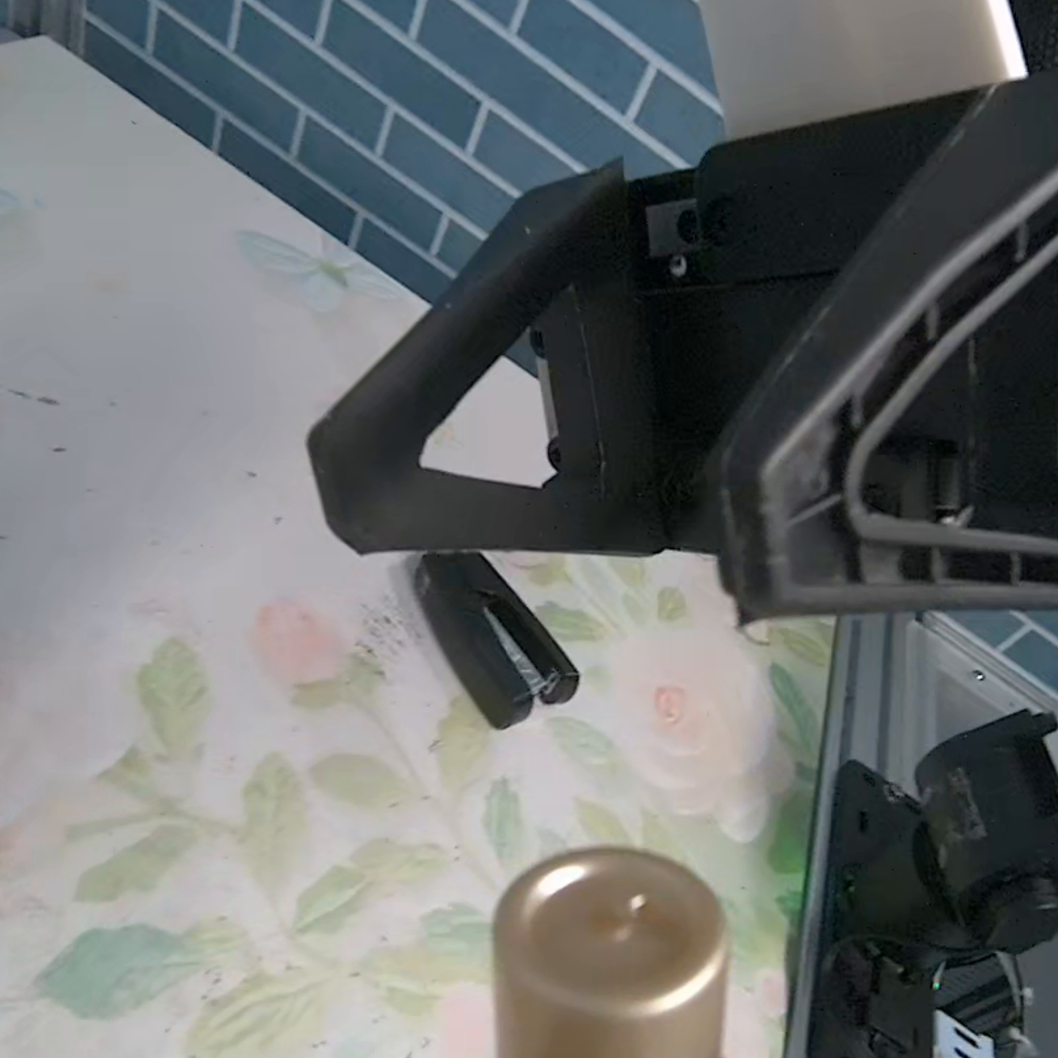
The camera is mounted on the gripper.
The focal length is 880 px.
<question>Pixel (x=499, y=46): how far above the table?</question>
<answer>16.1 centimetres.</answer>
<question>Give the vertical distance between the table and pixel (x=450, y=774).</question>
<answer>0.0 centimetres.</answer>
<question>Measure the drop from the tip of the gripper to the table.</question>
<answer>27.3 centimetres.</answer>
